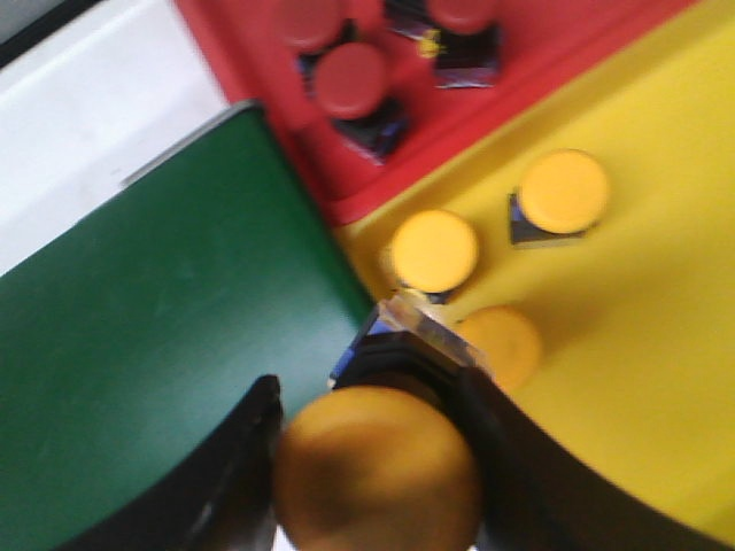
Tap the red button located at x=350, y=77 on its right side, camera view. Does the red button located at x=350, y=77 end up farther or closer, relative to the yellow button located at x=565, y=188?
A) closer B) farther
B
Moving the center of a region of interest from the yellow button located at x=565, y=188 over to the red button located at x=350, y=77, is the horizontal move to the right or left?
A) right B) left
B
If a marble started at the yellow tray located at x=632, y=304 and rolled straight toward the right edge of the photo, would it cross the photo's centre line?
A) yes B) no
B
